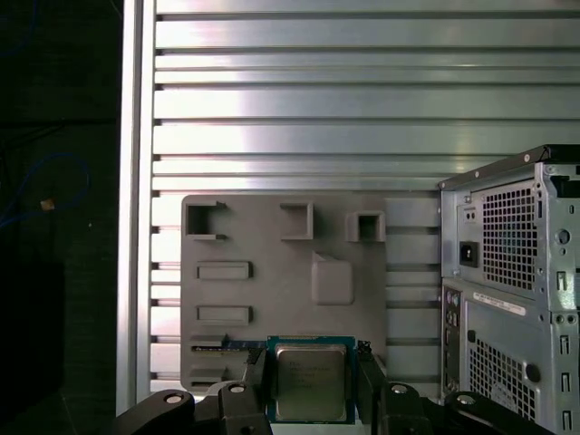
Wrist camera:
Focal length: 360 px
(1) distance from camera to the cpu seen at (310, 382)?
Solution: 0.144 meters
(2) What's the depth to the point at (9, 176)?
Solution: 1.251 meters
(3) Say the depth of the point at (135, 246).
Solution: 0.397 meters
(4) Determine whether the point at (255, 73) is positioned at a distance of less than 0.8 meters from the camera. (Y/N)
Solution: Y
(5) depth of the point at (266, 23)
Solution: 0.397 meters
(6) So which is further, the point at (92, 304) or the point at (450, 236)?
Solution: the point at (92, 304)
(7) Checking: how far is the point at (266, 23) from the cpu seen at (310, 382)?
Solution: 0.384 meters
(8) How far does the camera sit from the point at (441, 203)?
Solution: 0.381 meters
